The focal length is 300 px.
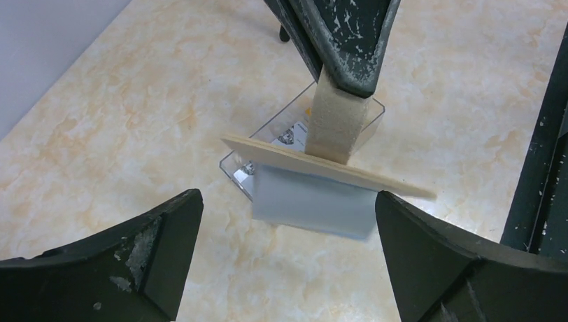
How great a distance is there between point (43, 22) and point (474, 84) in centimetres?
66.6

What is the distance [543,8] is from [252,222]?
1.881 ft

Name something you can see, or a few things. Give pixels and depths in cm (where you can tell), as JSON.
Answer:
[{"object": "tan card holder", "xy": [327, 166], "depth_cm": 13.1}, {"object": "blue-grey panel", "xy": [313, 208]}]

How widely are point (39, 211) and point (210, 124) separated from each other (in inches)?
10.60

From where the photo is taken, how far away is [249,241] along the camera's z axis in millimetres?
386

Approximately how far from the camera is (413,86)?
1.475 feet

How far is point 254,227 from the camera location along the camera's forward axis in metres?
0.39

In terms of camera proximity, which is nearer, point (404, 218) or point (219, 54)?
point (404, 218)

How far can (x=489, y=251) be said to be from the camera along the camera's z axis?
0.248 feet

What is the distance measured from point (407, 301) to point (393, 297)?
27.4cm

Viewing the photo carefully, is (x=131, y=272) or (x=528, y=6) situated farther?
(x=528, y=6)

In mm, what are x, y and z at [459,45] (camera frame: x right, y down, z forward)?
(278, -183, 470)

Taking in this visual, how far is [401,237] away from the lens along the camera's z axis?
11.4 cm

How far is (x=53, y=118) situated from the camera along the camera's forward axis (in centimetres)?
48.4

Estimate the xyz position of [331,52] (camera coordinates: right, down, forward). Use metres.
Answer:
(0.016, -0.037, 0.103)

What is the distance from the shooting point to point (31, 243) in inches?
16.11

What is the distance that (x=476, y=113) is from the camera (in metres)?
0.42

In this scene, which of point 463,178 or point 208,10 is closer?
point 463,178
